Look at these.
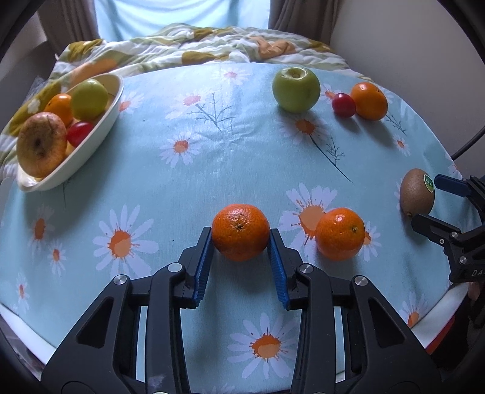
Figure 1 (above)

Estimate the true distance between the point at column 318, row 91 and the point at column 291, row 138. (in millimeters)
Estimated: 61 mm.

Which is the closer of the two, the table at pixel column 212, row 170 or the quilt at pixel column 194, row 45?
The table is the nearer one.

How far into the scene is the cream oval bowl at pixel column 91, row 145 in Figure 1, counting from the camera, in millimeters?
134 mm from the camera.

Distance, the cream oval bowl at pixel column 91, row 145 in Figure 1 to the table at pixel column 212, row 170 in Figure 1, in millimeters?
Looks like 124 mm.

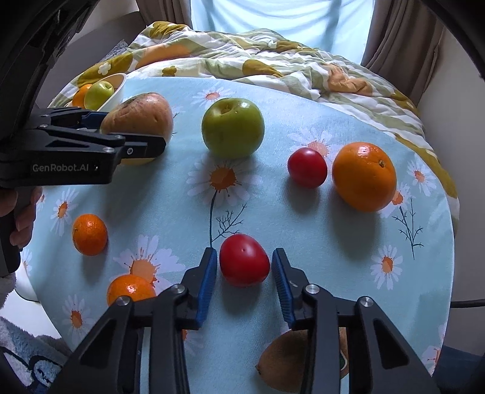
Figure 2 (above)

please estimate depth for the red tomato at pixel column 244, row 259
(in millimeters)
104 mm from the camera.

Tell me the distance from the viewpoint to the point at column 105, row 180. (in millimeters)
About 76 mm from the camera.

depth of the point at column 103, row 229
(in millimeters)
Roughly 125 mm from the viewpoint.

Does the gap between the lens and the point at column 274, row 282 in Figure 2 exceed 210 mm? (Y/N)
N

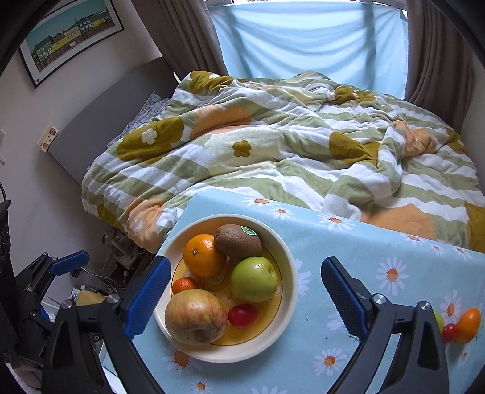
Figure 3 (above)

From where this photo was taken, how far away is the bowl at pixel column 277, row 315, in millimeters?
It's about 189 mm away.

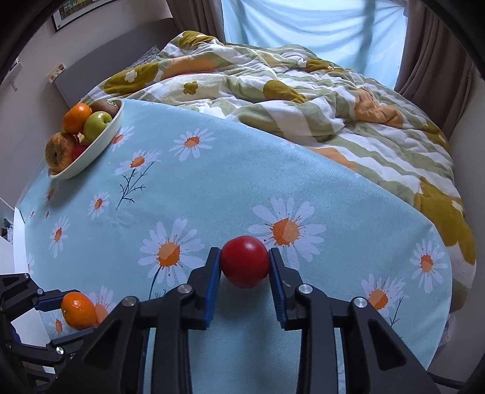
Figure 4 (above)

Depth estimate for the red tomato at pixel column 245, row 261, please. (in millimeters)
Maybe 105 mm.

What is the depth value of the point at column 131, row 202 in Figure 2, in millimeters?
The camera is 149 mm from the point at column 131, row 202 in Figure 2.

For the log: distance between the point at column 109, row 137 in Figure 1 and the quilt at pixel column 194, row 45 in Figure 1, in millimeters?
My estimate is 847 mm.

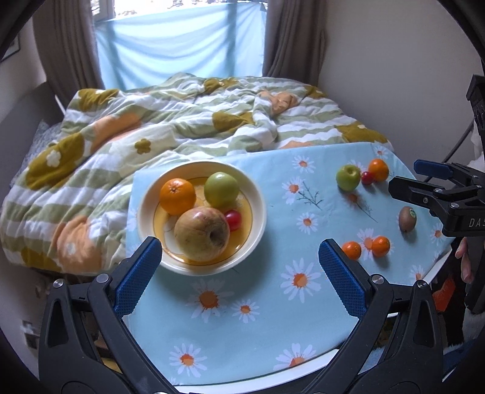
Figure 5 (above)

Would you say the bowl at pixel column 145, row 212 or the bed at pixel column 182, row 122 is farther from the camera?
The bed, it's more distant.

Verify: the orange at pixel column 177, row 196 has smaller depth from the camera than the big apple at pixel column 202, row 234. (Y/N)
N

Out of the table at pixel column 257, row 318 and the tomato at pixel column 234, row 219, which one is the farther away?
The farther one is the tomato.

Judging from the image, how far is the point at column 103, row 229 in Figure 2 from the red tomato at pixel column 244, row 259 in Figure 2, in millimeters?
About 121 mm apart.

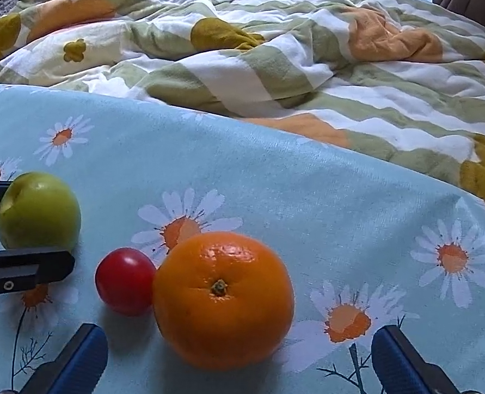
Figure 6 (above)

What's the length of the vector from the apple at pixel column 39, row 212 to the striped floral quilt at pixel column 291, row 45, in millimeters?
My estimate is 500 mm.

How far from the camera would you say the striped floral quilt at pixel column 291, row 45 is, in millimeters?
Estimated at 527 mm.

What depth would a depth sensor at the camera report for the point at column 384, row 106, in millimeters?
Estimated at 509 mm.

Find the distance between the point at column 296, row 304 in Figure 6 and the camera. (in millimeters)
It's 155 mm away.

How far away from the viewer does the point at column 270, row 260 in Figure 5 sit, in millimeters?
Depth: 259 mm.

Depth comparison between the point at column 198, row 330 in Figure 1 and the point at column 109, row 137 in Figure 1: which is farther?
The point at column 109, row 137 in Figure 1 sits farther back.

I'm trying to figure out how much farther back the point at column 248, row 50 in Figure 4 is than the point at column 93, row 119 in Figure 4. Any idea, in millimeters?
It's 447 mm farther away.

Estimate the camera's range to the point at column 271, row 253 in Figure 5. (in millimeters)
Around 266 mm.

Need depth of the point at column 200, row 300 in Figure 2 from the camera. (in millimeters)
Looks like 74 mm.

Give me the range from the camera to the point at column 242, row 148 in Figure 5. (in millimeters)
Around 568 mm.

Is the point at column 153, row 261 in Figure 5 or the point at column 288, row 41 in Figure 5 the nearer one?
The point at column 153, row 261 in Figure 5 is closest.

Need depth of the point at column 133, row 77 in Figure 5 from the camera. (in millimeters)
Estimated at 1106 mm.

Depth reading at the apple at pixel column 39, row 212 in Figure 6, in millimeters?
About 147 mm from the camera.

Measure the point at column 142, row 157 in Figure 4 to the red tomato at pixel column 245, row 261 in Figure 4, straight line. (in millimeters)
Somewhere around 190 mm.

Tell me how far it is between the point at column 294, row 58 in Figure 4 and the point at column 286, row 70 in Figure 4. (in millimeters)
Around 115 mm.

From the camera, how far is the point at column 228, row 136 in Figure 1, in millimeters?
172 mm or so.

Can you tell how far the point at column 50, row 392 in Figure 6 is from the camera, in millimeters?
Somewhere near 66 mm.

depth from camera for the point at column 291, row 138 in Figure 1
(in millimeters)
Roughly 176 mm from the viewpoint.

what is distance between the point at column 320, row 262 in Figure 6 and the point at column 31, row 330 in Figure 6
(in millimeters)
Just about 167 mm.

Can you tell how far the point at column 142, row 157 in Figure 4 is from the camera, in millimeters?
Somewhere near 206 mm.

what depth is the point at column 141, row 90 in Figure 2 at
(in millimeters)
The depth is 237 mm.

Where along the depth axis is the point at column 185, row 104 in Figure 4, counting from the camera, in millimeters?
About 610 mm from the camera.

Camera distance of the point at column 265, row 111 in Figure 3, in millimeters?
The depth is 742 mm.

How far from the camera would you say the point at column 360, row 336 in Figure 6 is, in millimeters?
Looks like 142 mm.

